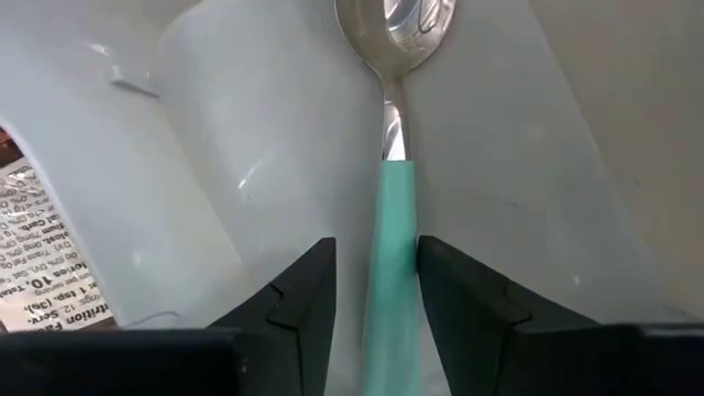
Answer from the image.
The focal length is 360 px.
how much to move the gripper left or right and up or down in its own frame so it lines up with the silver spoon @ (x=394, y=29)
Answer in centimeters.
0.3 centimeters right, 6.5 centimeters up
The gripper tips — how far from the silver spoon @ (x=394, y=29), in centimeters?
approximately 6.8 centimeters
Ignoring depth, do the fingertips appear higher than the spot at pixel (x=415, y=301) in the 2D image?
yes
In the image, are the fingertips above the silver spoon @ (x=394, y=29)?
no
